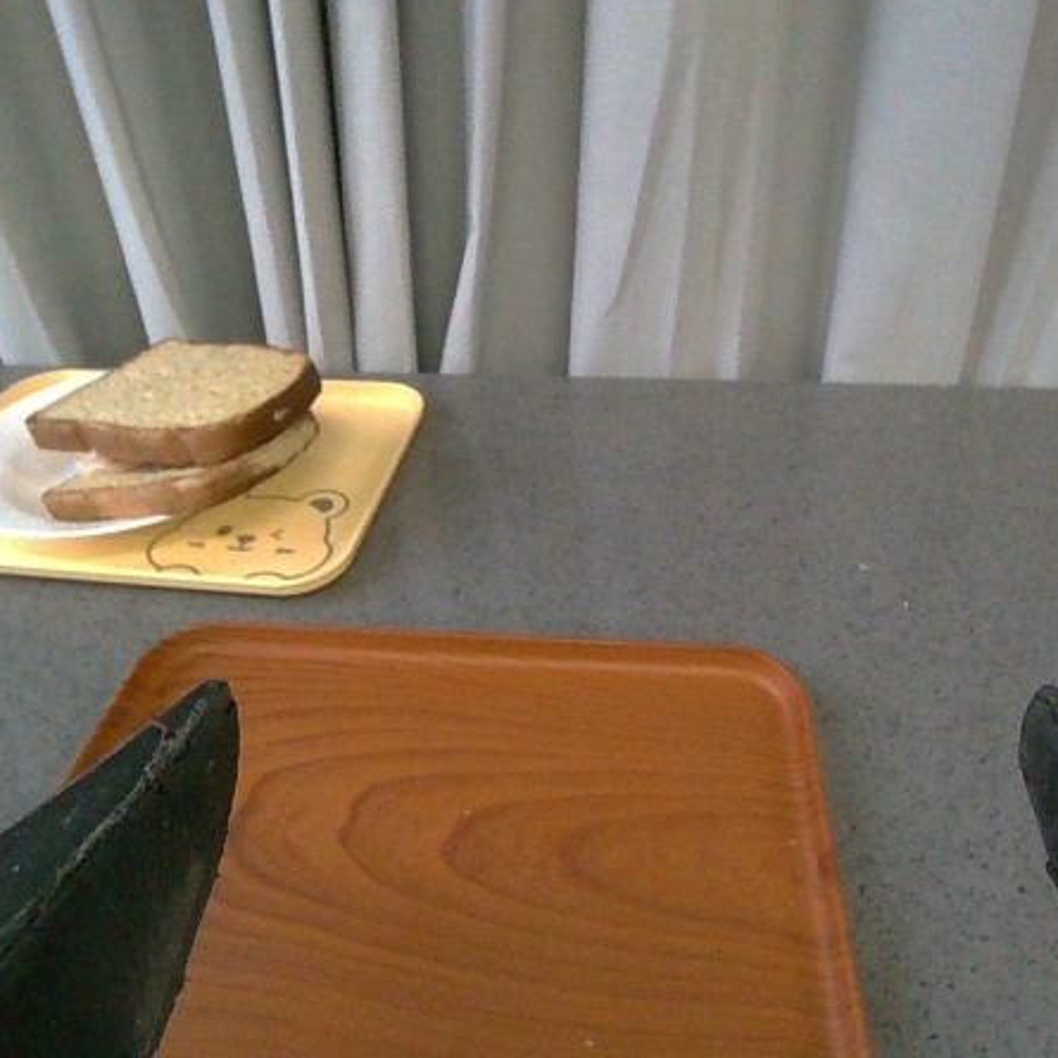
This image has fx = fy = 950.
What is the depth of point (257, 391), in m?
0.532
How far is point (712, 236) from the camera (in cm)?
62.7
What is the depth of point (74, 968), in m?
0.071
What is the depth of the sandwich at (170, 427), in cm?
52.2
